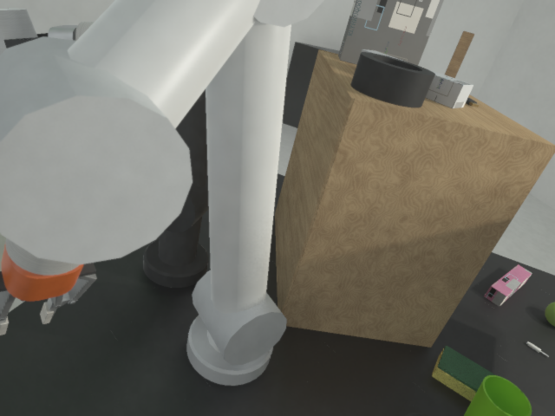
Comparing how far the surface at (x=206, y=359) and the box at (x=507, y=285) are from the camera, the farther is the box at (x=507, y=285).
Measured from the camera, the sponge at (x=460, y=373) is 70.4 cm away.
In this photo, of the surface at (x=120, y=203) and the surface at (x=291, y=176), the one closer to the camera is the surface at (x=120, y=203).
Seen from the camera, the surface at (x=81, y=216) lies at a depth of 22.6 cm.
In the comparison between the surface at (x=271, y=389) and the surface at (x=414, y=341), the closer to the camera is the surface at (x=271, y=389).
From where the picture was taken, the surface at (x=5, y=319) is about 38.6 cm away.
